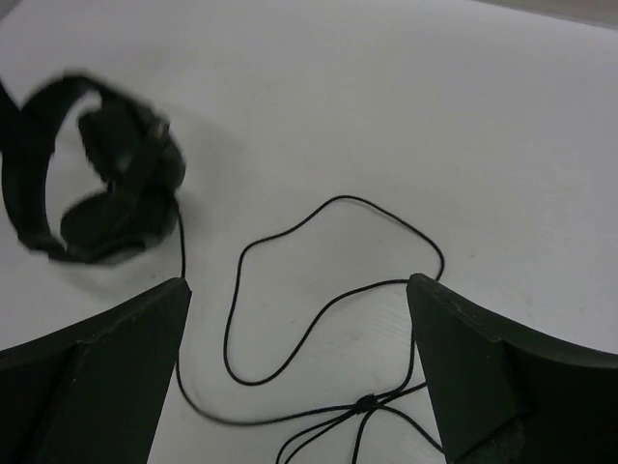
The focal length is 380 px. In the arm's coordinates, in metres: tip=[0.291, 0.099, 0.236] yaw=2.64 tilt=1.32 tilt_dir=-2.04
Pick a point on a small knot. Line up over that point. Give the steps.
Small knot: at (367, 400)
Going straight down, the gripper lands at: (341, 359)
Gap right in the picture ≈ 0.020 m
Gap up in the picture ≈ -0.035 m
Picture right, in the arm's axes = (cos(yaw), sin(yaw)) = (cos(2.64), sin(2.64)) = (-0.877, 0.481)
Picture up, in the arm's axes = (-sin(yaw), cos(yaw)) = (-0.481, -0.877)
Move = gap right * picture right + gap up * picture up = 0.020 * (-0.877, 0.481) + (-0.035) * (-0.481, -0.877) = (-0.001, 0.040) m
Goal = tip + move = (0.291, 0.099) + (-0.001, 0.040) = (0.290, 0.139) m
Length of the move = sqrt((-0.001)^2 + 0.040^2) = 0.040 m
Already lined up (within 0.02 m)? 0.040 >= 0.02, so no
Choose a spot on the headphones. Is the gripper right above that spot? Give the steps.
Headphones: at (127, 208)
Going straight down, the gripper lands at: (341, 359)
Gap right in the picture ≈ -0.135 m
Gap up in the picture ≈ 0.088 m
Picture right, in the arm's axes = (cos(yaw), sin(yaw)) = (cos(2.64), sin(2.64)) = (-0.877, 0.481)
Picture up, in the arm's axes = (-sin(yaw), cos(yaw)) = (-0.481, -0.877)
Move = gap right * picture right + gap up * picture up = -0.135 * (-0.877, 0.481) + 0.088 * (-0.481, -0.877) = (0.076, -0.142) m
Goal = tip + move = (0.291, 0.099) + (0.076, -0.142) = (0.367, -0.043) m
Length of the move = sqrt(0.076^2 + (-0.142)^2) = 0.161 m
Lined up (within 0.02 m)? 0.161 >= 0.02, so no
